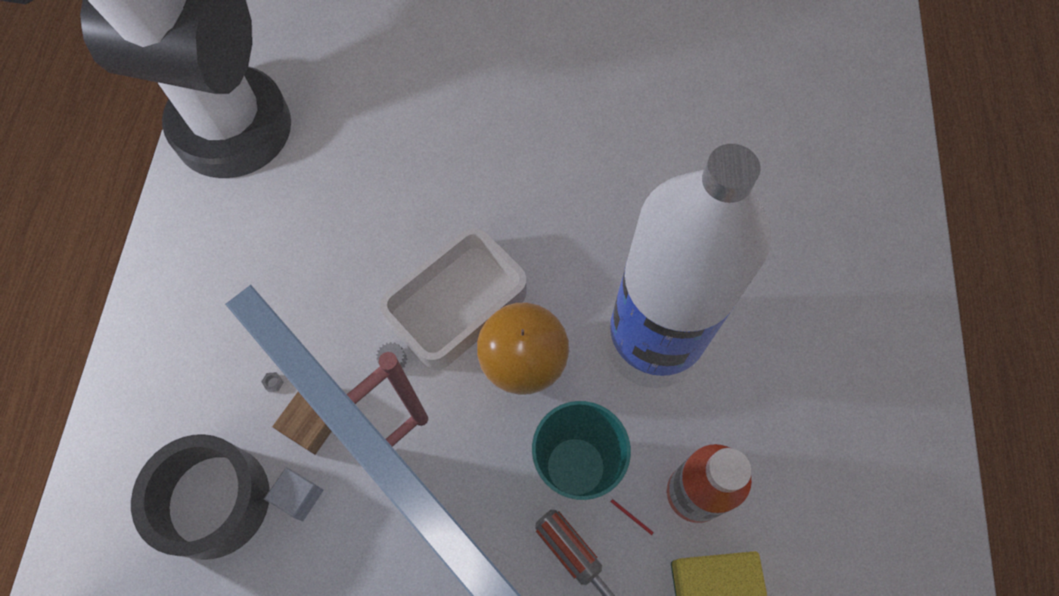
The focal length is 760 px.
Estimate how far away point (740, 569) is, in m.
0.613
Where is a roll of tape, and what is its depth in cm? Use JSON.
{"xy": [163, 485], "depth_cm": 64.8}
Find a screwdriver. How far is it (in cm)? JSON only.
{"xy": [571, 550], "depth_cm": 62.4}
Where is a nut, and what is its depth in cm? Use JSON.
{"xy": [268, 377], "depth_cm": 70.1}
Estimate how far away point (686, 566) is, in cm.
61.4
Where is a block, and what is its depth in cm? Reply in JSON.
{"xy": [293, 494], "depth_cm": 63.6}
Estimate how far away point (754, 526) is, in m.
0.655
